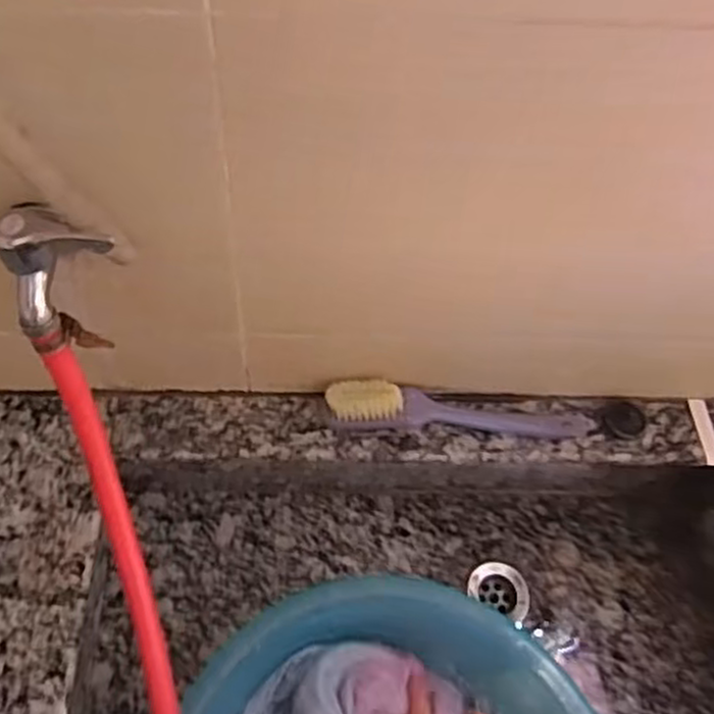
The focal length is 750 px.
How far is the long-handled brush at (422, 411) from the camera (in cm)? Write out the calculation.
Edge pixels: (325, 404), (586, 417)
Real size parallel to the image plane ~ 22.5 cm
Size in the image = sqrt((586 - 325)**2 + (417 - 404)**2) = 261 px
Distance from the camera = focal length * real size / size in the image = 750 * 22.5 / 261 = 64.7 cm
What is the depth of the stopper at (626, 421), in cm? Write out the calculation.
Edge pixels: (600, 419), (647, 419)
Real size parallel to the image plane ~ 4.1 cm
Size in the image = 647 - 600 = 47 px
Distance from the camera = focal length * real size / size in the image = 750 * 4.1 / 47 = 65.4 cm
